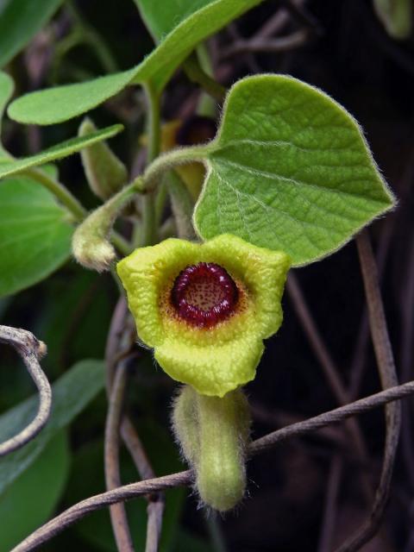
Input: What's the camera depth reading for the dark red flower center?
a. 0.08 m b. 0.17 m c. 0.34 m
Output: b
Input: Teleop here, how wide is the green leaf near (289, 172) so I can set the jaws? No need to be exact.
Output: 0.03 m
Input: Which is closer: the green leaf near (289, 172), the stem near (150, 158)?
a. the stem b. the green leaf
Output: b
